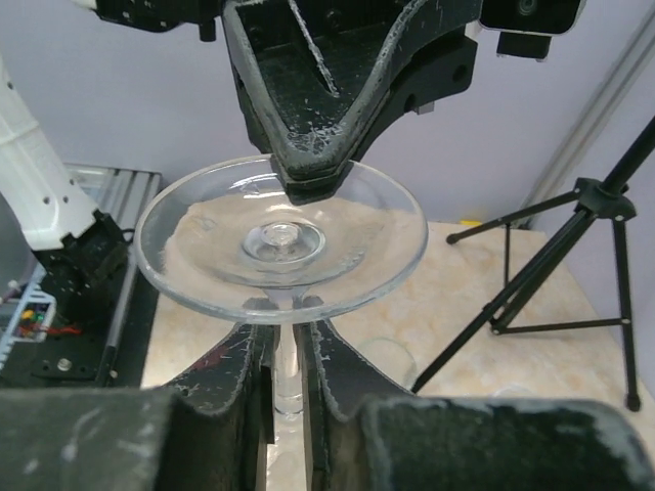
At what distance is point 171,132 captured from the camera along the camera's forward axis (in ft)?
2.369

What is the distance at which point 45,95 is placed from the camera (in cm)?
65.4

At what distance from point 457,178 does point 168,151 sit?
53.3 centimetres

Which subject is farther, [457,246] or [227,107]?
[457,246]

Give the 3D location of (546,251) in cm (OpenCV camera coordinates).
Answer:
(24.5, 0.6, 51.3)

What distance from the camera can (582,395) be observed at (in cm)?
63.2

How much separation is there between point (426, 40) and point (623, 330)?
55.3 cm

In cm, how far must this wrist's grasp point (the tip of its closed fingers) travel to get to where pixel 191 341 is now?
45.1

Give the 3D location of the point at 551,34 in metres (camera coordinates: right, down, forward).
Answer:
(0.099, -0.094, 0.203)

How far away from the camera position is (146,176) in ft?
2.507

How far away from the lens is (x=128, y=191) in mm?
726

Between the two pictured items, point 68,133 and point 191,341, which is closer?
point 191,341

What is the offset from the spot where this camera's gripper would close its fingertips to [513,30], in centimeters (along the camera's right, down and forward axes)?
(9.8, -12.0, 5.9)

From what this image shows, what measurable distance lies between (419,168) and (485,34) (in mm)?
243

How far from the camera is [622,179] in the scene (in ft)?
1.544

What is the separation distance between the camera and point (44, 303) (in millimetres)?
540

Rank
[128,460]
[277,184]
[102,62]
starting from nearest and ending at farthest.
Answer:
[128,460] → [277,184] → [102,62]

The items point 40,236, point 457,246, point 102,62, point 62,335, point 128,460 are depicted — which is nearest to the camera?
point 128,460

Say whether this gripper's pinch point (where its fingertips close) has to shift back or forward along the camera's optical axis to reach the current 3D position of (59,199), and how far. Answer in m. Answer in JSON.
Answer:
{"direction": "forward", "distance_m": 0.273}

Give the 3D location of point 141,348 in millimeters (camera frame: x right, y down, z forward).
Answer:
(-232, 128, 535)

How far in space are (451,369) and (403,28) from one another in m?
0.542

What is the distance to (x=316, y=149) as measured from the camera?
120 millimetres

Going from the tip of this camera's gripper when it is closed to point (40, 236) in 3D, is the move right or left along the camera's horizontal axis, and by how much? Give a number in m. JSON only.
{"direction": "left", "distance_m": 0.274}

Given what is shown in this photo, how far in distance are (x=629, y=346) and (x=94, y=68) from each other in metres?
0.831

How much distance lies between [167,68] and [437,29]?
1.925 ft

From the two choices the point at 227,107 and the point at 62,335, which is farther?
the point at 227,107

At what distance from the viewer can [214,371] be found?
0.085 meters
